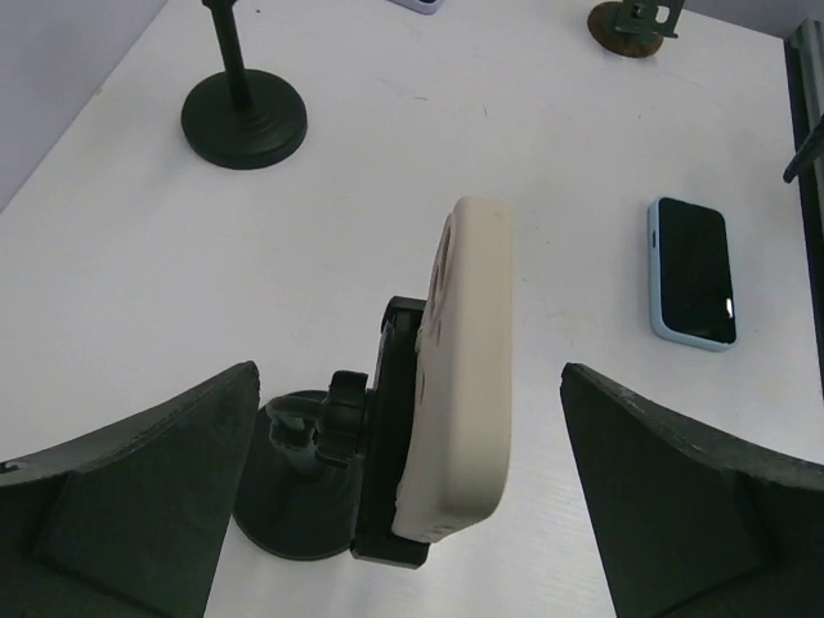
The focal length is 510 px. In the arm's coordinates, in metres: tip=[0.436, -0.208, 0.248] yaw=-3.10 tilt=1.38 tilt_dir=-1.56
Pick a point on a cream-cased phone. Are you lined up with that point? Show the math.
Cream-cased phone: at (465, 386)
Spot straight below the gripper: (409, 375)
Error right in the picture ~ 0.004 m
Error up in the picture ~ -0.020 m
Picture right, in the arm's axes = (cos(yaw), sin(yaw)) = (cos(-3.10), sin(-3.10)) = (-0.999, -0.042)
Picture up, in the arm's axes = (-sin(yaw), cos(yaw)) = (0.042, -0.999)
Move = error right * picture right + error up * picture up = 0.004 * (-0.999, -0.042) + (-0.020) * (0.042, -0.999) = (-0.005, 0.020) m
Goal = tip + move = (0.436, -0.208) + (-0.005, 0.020) = (0.431, -0.188) m
Length of the move = sqrt((-0.005)**2 + 0.020**2) = 0.021 m
Lined up (within 0.02 m)? 0.021 >= 0.02, so no
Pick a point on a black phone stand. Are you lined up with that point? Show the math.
Black phone stand: at (289, 502)
Spot straight below the gripper: (409, 375)
Error right in the picture ~ -0.049 m
Error up in the picture ~ -0.008 m
Picture right, in the arm's axes = (cos(yaw), sin(yaw)) = (cos(-3.10), sin(-3.10)) = (-0.999, -0.042)
Picture up, in the arm's axes = (-sin(yaw), cos(yaw)) = (0.042, -0.999)
Move = error right * picture right + error up * picture up = -0.049 * (-0.999, -0.042) + (-0.008) * (0.042, -0.999) = (0.049, 0.010) m
Goal = tip + move = (0.436, -0.208) + (0.049, 0.010) = (0.485, -0.198) m
Length of the move = sqrt(0.049**2 + 0.010**2) = 0.050 m
Lined up (within 0.02 m)? 0.050 >= 0.02, so no
